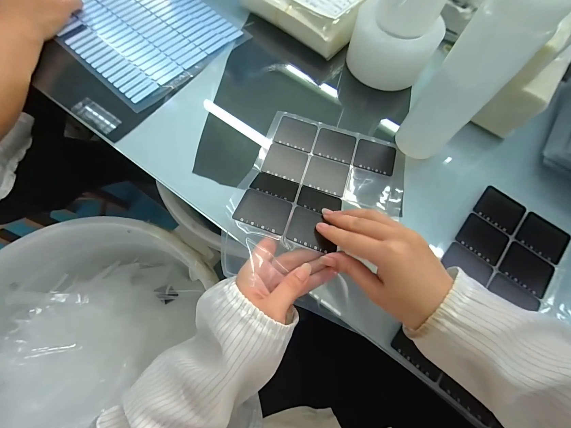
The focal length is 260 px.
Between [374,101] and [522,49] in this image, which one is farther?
[374,101]

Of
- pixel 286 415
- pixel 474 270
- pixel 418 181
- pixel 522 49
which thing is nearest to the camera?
pixel 522 49

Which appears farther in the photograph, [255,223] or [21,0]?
[21,0]

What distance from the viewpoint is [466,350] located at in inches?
7.60

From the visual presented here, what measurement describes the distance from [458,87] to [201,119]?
332 mm

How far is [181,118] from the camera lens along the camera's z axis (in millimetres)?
386

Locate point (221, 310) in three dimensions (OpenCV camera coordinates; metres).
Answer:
(-0.056, 0.085, 0.228)

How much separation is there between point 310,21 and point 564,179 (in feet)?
1.419

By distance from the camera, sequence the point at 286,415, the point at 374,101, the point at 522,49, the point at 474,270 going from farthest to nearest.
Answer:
the point at 374,101, the point at 286,415, the point at 474,270, the point at 522,49

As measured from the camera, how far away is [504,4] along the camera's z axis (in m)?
0.219

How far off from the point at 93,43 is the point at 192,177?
0.304m

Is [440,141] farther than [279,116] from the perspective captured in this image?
No

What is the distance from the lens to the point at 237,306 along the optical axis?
225 millimetres

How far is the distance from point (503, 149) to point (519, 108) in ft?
0.227

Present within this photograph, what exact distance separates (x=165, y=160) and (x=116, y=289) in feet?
1.251

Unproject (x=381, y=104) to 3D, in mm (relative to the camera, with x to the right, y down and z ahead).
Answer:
(178, -205, 485)

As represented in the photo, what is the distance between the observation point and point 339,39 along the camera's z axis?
1.382ft

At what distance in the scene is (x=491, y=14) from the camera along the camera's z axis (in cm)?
22.8

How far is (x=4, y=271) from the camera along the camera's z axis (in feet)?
1.679

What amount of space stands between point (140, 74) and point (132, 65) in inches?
1.04

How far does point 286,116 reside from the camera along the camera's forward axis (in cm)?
38.7

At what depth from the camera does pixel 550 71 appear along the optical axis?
351 millimetres

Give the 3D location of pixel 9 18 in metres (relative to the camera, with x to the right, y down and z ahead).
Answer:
(-0.388, -0.275, 0.365)
